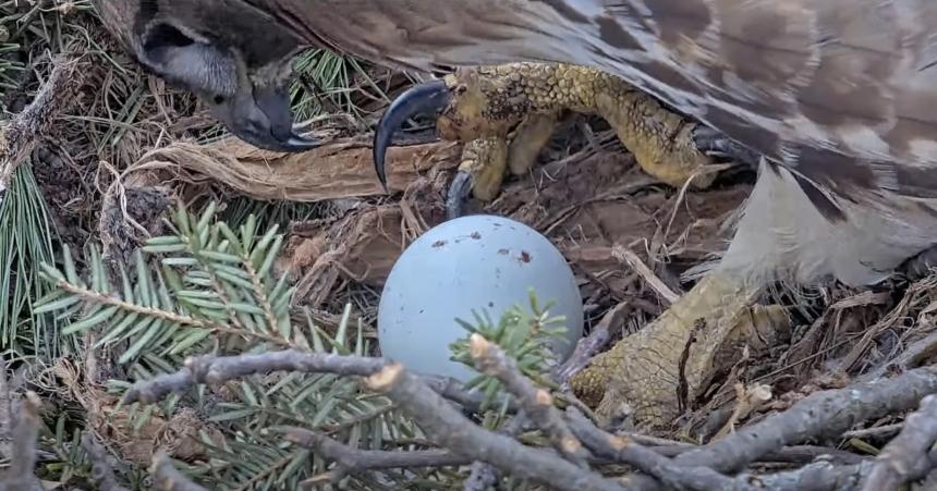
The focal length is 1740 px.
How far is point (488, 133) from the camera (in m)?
0.512
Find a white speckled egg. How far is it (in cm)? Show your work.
Position in the image: (469, 286)
Edge pixels: (377, 321), (562, 258)
Span in pixels = √((562 − 377)² + (321 − 258)²) = 195 px
True span ≈ 5.1 cm
Distance from the camera = focal length × true span / span in pixels = 1740 × 5.1 / 195 = 45.5 cm
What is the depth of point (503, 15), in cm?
42.8
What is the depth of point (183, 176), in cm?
53.1
